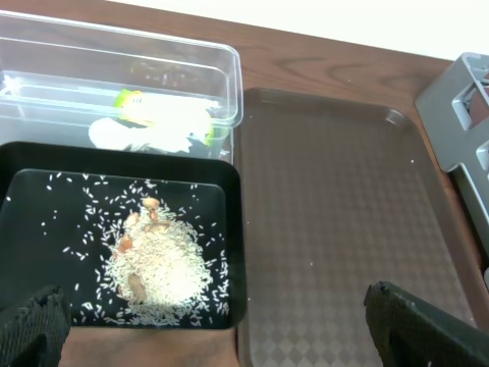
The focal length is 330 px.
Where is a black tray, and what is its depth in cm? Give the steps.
Location: (5, 259)
Edges: (86, 325), (90, 149)
Apparent span = sqrt((90 - 86)^2 + (325 - 149)^2) = 176 px
Real span ≈ 18.5 cm
Distance from the camera = focal length * real span / apparent span = 330 * 18.5 / 176 = 34.7 cm
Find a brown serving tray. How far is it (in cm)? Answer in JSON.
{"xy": [349, 220], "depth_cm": 42.7}
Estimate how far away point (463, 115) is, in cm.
48.5
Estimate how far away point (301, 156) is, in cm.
46.9
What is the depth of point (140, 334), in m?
0.319
